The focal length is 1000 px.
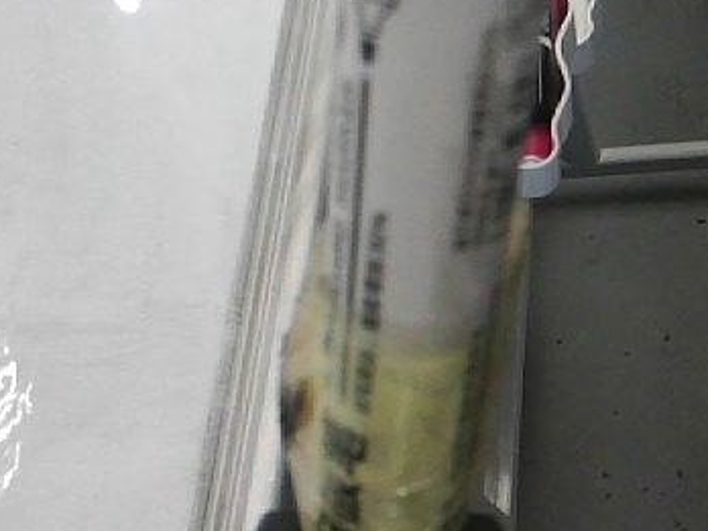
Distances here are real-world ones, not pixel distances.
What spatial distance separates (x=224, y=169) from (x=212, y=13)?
0.044 metres

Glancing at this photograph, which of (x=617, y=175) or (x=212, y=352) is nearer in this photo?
(x=212, y=352)

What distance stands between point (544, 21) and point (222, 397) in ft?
0.570

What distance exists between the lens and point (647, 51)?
123.6 centimetres

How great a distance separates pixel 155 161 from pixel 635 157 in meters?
0.980

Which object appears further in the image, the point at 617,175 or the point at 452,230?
the point at 617,175

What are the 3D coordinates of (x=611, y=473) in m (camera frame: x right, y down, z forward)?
(0.267, 0.216, 1.029)

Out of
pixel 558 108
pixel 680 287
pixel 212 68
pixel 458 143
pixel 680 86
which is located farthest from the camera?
pixel 680 86

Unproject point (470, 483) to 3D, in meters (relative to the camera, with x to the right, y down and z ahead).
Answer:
(0.011, 0.021, 0.096)

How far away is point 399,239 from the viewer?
76mm

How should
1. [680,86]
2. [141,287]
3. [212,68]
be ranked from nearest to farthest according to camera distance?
[141,287] → [212,68] → [680,86]

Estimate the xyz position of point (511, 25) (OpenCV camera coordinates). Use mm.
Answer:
(11, -16, 69)

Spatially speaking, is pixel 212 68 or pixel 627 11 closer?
pixel 212 68

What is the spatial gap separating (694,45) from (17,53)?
112.1 centimetres

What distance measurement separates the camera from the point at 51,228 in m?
0.229

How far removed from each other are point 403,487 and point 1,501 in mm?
142

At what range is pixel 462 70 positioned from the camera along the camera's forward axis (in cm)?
7.0

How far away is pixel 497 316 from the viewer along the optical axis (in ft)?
0.277

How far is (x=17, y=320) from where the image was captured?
8.63 inches

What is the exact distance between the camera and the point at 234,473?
0.749 feet

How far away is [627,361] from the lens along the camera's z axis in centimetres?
107.6

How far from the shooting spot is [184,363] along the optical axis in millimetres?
233
